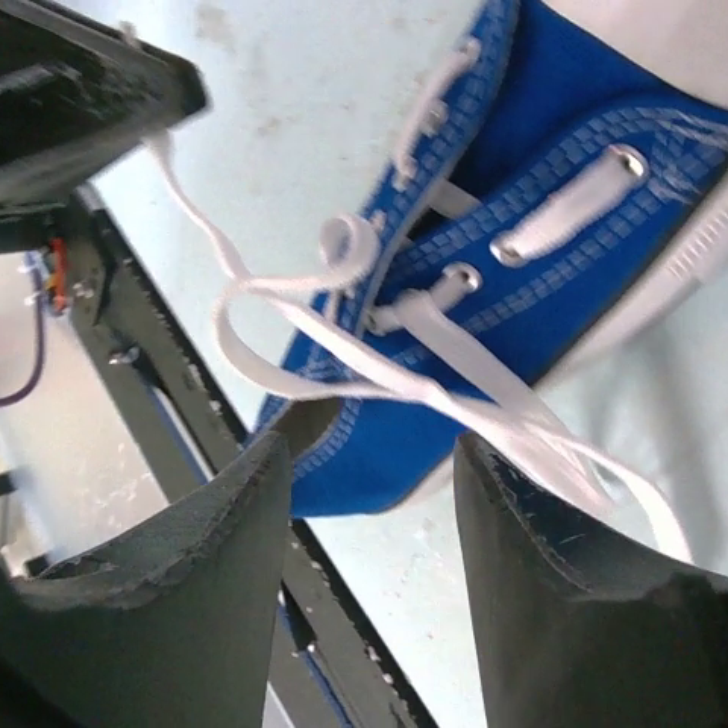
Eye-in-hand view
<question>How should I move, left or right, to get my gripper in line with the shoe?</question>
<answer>right</answer>
